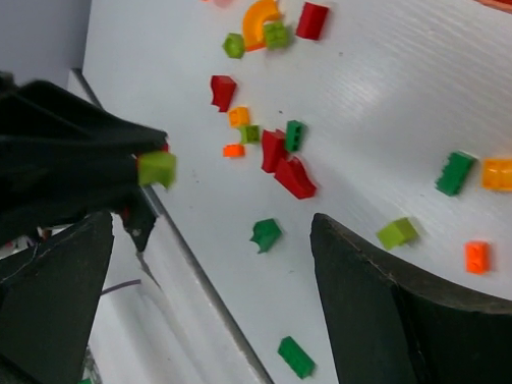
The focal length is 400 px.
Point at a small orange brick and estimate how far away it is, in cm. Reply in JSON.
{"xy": [477, 257], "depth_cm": 21.2}
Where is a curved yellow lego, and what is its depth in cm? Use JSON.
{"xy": [263, 10], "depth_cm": 31.7}
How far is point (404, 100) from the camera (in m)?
0.244
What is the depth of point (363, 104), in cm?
26.8
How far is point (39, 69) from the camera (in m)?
0.729
